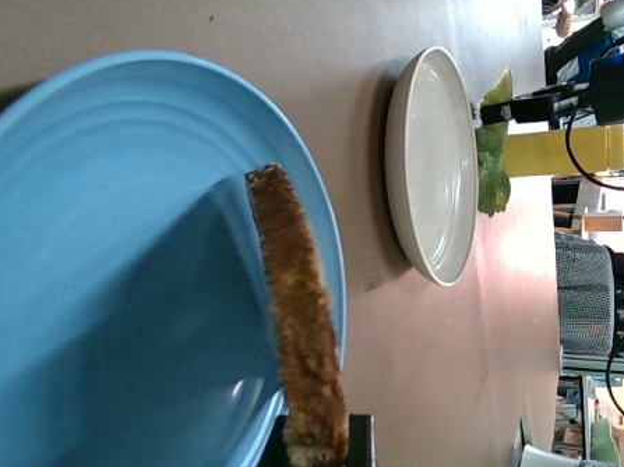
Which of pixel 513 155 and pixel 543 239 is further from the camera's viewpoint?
pixel 543 239

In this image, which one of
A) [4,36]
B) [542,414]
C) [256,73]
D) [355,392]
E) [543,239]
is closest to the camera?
[4,36]

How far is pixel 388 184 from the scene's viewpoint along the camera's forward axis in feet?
1.271

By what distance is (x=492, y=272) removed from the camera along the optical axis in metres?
0.719

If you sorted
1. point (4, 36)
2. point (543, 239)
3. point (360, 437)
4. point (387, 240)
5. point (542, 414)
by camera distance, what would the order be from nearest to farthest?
point (360, 437)
point (4, 36)
point (387, 240)
point (542, 414)
point (543, 239)

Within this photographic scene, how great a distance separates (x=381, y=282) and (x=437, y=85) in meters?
0.197

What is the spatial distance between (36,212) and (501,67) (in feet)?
2.605

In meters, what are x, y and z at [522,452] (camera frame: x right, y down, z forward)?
(0.360, 0.375, 0.886)

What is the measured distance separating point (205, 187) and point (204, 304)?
46 millimetres

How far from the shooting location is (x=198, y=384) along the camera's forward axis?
21.3 cm

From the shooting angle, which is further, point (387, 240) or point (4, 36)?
point (387, 240)

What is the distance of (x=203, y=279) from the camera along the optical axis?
216mm

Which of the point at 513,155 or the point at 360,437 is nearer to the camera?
the point at 360,437

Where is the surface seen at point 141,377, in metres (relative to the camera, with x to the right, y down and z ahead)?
(-0.058, 0.049, 0.190)

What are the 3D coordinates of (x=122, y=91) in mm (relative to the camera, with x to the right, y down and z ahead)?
(-60, -45, 178)

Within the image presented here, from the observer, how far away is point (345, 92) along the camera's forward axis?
34.6 cm

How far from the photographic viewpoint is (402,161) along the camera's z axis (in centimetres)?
37.8

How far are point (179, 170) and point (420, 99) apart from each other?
11.78 inches

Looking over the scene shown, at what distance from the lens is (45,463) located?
0.159 metres

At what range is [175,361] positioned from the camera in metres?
0.203

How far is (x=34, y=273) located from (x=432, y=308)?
381 millimetres

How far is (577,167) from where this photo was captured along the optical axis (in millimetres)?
604

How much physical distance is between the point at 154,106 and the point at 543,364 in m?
1.198
